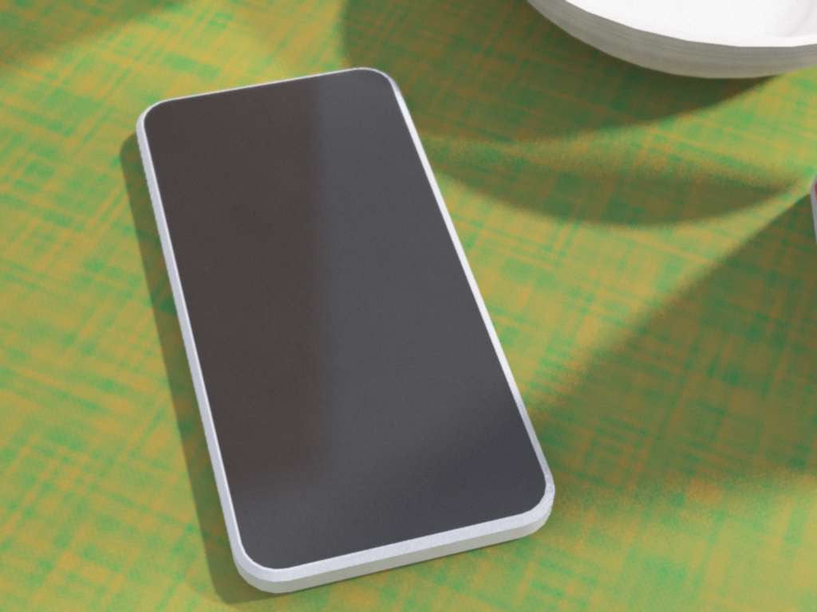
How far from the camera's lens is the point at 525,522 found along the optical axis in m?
0.306

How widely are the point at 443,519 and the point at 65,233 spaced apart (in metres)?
0.126

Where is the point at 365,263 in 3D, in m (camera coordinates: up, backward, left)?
(0.010, -0.347, 0.010)

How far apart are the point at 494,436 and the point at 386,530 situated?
33 millimetres

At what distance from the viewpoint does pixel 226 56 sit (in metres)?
0.403

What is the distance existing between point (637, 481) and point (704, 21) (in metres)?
0.154

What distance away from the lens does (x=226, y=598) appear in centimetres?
30.1

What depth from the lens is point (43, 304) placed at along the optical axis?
34.7 cm

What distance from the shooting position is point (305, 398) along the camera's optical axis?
12.69 inches

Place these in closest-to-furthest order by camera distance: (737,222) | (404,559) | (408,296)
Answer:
(404,559) < (408,296) < (737,222)

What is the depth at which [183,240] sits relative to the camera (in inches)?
13.77

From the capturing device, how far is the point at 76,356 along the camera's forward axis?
33.8cm

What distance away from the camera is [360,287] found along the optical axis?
0.343 meters

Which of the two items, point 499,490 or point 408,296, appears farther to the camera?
point 408,296

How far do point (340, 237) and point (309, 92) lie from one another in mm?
51

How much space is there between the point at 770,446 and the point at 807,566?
0.100ft

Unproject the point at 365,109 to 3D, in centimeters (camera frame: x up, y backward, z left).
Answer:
(5.2, -38.0, 1.1)

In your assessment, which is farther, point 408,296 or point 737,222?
point 737,222

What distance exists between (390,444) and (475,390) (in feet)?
0.079

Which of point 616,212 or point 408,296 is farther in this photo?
point 616,212

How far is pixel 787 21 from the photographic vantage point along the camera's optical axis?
0.413 m

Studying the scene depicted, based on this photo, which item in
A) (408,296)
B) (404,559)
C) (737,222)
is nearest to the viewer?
(404,559)

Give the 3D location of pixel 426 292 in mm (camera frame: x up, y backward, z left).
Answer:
(3, -342, -4)
